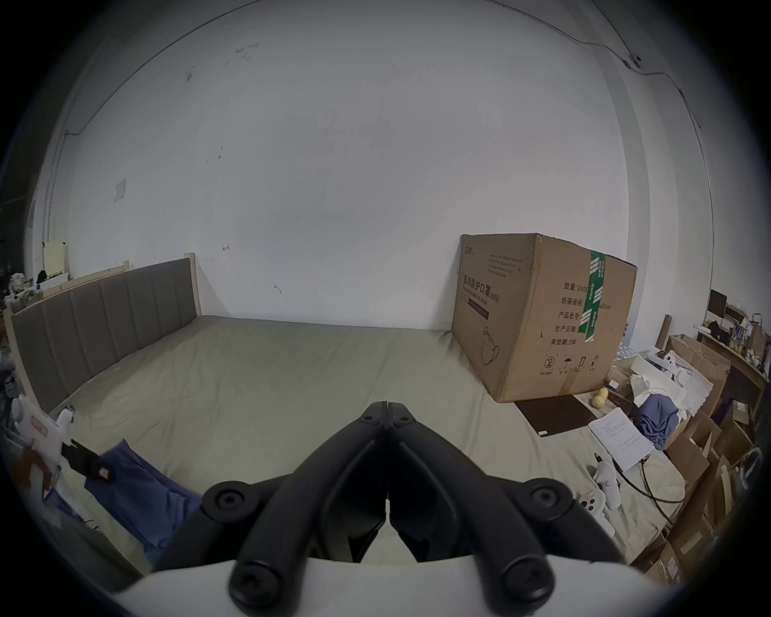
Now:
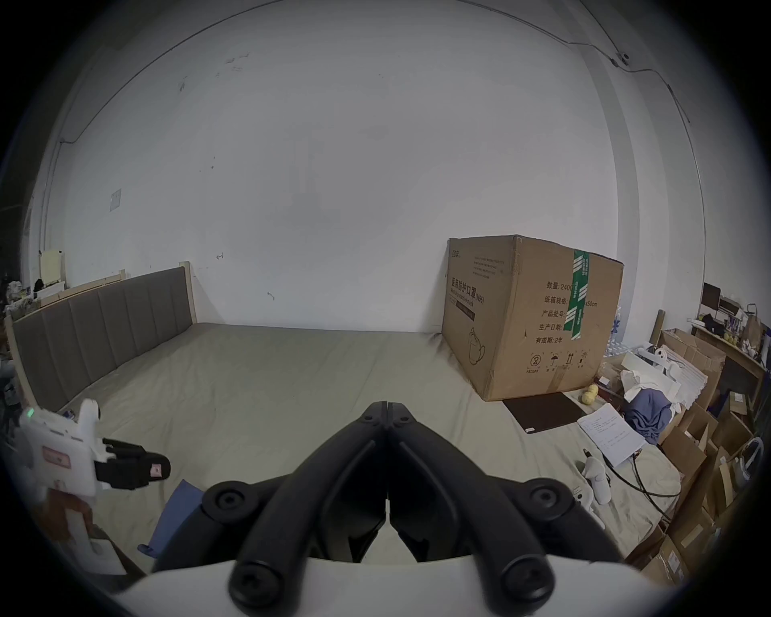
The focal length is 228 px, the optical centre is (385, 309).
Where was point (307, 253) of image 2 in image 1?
[316, 246]
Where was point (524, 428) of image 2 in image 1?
[537, 431]
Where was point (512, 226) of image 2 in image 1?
[527, 223]
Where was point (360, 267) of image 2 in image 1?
[370, 262]
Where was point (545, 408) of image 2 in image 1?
[557, 411]
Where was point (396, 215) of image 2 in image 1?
[409, 209]
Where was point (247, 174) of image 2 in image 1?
[255, 164]
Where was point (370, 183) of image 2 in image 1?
[382, 176]
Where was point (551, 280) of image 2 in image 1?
[568, 281]
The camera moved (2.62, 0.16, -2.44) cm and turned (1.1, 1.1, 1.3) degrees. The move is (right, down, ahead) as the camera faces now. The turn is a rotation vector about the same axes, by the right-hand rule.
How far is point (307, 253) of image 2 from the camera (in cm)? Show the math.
Same point in image 1: (316, 246)
Lens distortion: small
Without the rotation = (316, 246) rotated by (-1.1, -1.1, -1.3) degrees = (310, 252)
Disparity in x = 310 - 307 = 3 px, too small to triangulate
Estimated depth: about 109.8 cm
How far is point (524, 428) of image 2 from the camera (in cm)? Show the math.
Same point in image 1: (537, 431)
Lens distortion: too large to triangulate
Estimated depth: about 49.6 cm
